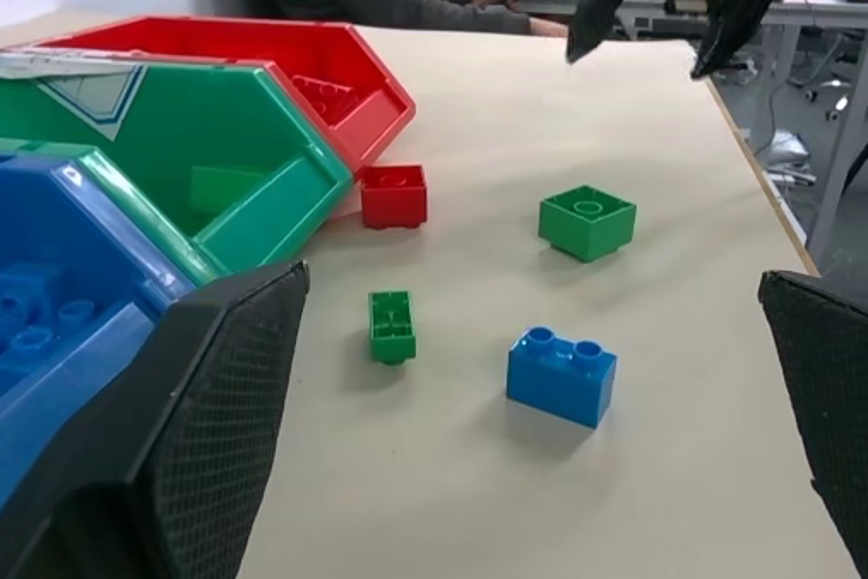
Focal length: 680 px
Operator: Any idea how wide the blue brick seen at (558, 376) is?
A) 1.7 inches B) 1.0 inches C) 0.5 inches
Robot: B
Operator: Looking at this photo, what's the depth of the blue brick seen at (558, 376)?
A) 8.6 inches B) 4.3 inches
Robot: A
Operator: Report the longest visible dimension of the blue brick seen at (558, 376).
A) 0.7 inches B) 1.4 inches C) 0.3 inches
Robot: B
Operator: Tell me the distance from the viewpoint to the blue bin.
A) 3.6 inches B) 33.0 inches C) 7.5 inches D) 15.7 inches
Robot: C
